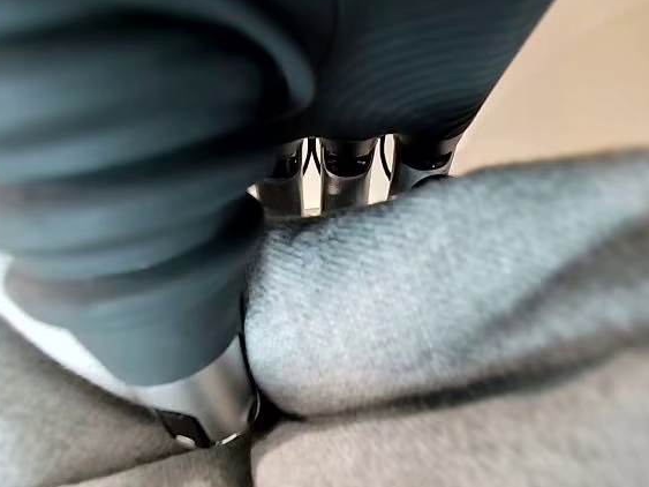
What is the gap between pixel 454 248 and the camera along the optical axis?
0.066 metres

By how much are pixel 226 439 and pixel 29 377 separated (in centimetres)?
4.6

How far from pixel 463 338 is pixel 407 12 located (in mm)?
55

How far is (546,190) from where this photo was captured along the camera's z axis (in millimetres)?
64

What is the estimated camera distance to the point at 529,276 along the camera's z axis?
6.1 cm

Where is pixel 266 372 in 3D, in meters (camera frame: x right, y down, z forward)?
(-0.013, 0.028, 0.073)

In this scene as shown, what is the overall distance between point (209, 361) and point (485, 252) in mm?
58

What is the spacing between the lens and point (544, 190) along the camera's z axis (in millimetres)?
64

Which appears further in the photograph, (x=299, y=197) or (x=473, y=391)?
(x=299, y=197)

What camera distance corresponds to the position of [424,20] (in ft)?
0.190

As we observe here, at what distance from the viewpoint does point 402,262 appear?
68 mm

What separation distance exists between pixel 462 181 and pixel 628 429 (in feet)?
0.151

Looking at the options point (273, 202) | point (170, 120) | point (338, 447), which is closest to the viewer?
point (170, 120)

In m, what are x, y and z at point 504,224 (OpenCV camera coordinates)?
(0.032, -0.003, 0.064)

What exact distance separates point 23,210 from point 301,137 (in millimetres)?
51

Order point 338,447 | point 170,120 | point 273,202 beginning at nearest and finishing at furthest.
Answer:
point 170,120, point 338,447, point 273,202

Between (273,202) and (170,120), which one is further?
(273,202)

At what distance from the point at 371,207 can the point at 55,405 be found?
8.1 cm

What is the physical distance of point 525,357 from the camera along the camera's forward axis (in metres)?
0.060

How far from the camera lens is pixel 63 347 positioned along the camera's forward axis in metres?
0.071

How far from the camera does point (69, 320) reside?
5.4 cm

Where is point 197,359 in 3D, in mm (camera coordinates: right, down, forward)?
(-25, 23, 67)

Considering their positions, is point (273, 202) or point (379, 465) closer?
point (379, 465)
